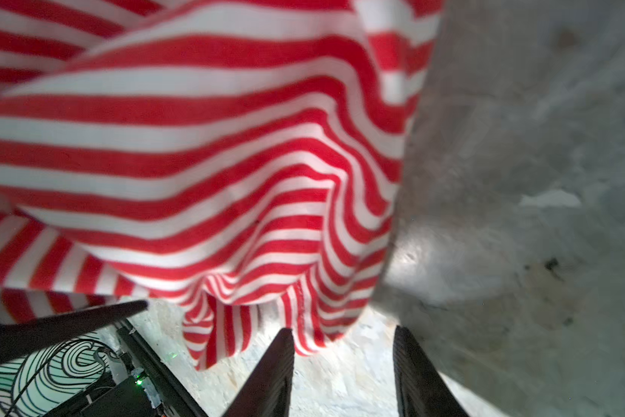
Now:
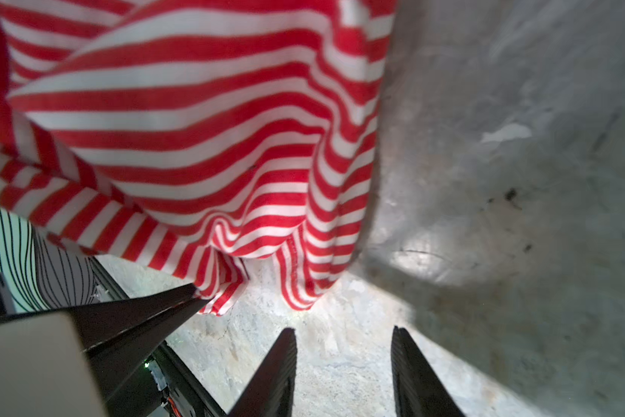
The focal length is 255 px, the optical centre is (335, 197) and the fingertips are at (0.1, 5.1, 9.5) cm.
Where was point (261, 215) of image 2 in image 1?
[263, 263]
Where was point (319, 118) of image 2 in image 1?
[335, 166]
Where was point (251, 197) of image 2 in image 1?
[252, 247]
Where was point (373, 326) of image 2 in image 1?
[386, 374]
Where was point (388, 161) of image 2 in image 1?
[409, 212]
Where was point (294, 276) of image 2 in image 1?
[300, 321]
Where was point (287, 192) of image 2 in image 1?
[294, 239]
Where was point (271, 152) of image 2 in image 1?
[278, 198]
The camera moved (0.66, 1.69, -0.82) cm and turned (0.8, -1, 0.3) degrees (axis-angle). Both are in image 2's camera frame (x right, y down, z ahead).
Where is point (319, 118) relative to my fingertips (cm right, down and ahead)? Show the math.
Match in image 1: (335, 166)
Lens distortion: small, but non-square pixels can throw off triangulation
Depth: about 8.7 cm
Right of the camera: about -0.6 cm
Down from the camera: about -2.5 cm
From the fingertips = (right, down, depth) - fingertips = (-0.6, -2.5, 8.7) - (0.1, 5.1, 9.5) = (-0.7, -7.6, -0.8) cm
Between the fingers? no
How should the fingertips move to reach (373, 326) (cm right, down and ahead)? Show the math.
Match in image 1: (386, 374)
Lens distortion: small
Corrected for the turn = (386, 374) rotated by (-0.8, 1, -0.3) degrees = (392, 380)
Disparity in y = 380 - 326 = 54 px
Pixels from centre = 380 - 197 = 183 px
Depth = (focal length * move down - pixels from centre * move ahead) / disparity = (255 * 1.69 - 183 * (-0.82)) / 54 = (430.95 - (-150.06)) / 54 = 581.01 / 54 = 10.8 cm
Right of the camera: about 1.6 cm
Down from the camera: about 5.1 cm
From the fingertips = (right, down, depth) - fingertips = (1.6, 5.1, 10.8) - (0.1, 5.1, 9.5) = (1.5, 0.0, 1.3) cm
Between the fingers? maybe
